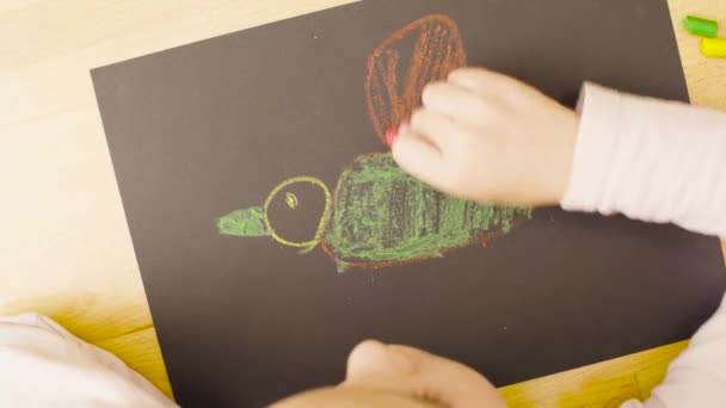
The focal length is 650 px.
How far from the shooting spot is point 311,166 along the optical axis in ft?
1.51

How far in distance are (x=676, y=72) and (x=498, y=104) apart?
0.51ft

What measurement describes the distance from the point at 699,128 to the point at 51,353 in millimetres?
425

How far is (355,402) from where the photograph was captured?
275 millimetres

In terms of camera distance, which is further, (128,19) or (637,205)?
(128,19)

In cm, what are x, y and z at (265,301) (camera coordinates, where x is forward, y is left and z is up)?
(46, 7, -7)

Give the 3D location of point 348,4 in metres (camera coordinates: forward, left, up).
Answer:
(0.46, 0.01, 0.14)

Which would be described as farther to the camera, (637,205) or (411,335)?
(411,335)

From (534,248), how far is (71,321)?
333 millimetres

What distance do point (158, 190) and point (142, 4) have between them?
13cm

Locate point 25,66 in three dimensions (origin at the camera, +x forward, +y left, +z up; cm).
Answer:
(46, 24, 10)

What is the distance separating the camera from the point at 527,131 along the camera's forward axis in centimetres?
39

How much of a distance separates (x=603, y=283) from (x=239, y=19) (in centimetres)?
32

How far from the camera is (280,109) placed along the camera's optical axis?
46 centimetres

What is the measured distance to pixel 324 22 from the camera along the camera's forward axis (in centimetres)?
46

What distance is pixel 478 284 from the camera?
0.46 metres

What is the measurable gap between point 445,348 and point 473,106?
17 centimetres

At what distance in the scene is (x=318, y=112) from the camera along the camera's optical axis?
18.1 inches

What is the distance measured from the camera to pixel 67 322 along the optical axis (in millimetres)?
466

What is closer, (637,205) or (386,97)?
(637,205)

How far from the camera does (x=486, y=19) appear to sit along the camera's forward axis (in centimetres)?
46
